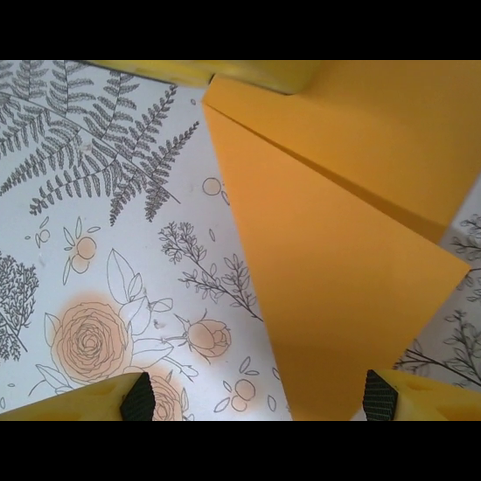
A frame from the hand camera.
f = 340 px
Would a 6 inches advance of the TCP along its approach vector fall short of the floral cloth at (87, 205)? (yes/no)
No.

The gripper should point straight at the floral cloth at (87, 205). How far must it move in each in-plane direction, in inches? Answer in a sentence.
Translate 3 inches left and 1 inch up.

